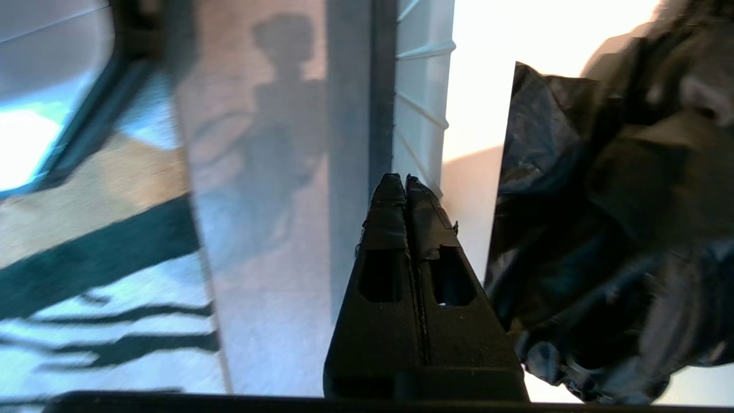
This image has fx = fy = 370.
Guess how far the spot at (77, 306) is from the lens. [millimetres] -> 587
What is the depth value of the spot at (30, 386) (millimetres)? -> 626
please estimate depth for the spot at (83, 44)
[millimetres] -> 243
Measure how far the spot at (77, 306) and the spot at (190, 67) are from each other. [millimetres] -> 429
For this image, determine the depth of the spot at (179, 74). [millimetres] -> 480
